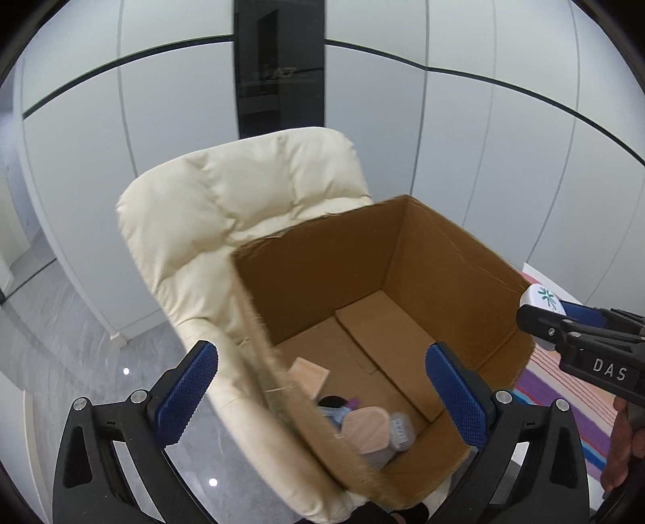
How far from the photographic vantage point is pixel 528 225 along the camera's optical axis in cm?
95.9

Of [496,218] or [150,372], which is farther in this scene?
[496,218]

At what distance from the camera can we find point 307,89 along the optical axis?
0.78 meters

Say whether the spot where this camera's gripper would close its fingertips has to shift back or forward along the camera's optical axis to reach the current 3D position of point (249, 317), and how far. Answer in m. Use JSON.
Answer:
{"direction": "forward", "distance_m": 0.075}

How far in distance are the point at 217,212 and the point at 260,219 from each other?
9.2cm

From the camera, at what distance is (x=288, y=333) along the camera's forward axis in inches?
15.98

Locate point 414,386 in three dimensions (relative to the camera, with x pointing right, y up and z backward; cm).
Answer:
(15.2, -18.5, -35.2)

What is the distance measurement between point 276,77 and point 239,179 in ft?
2.02

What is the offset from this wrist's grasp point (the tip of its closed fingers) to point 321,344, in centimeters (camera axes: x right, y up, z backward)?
(0.1, -8.8, -28.1)

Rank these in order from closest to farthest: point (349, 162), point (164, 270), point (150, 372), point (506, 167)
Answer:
point (164, 270), point (349, 162), point (150, 372), point (506, 167)

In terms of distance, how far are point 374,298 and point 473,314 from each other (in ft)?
0.67

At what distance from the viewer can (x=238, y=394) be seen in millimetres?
241

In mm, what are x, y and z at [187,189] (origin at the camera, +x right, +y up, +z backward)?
(-217, 135, -345)

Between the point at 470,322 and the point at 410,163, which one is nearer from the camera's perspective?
the point at 470,322

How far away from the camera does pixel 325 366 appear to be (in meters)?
0.38

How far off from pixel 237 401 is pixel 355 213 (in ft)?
0.91

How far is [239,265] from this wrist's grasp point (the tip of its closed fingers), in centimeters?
16.5

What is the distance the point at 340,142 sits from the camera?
1.633 feet

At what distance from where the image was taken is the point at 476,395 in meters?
0.06

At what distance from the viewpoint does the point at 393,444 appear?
25.4 cm

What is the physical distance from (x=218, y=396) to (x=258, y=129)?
852mm

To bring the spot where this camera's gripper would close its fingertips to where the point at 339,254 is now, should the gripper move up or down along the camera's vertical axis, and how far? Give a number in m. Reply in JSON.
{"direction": "up", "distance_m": 0.061}

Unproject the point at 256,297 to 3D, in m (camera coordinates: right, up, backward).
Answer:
(-0.082, -0.032, -0.309)

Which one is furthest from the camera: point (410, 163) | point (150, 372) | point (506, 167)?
point (410, 163)

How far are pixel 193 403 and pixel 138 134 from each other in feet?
2.69

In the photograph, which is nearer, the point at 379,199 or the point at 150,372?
the point at 150,372

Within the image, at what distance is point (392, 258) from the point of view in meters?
0.45
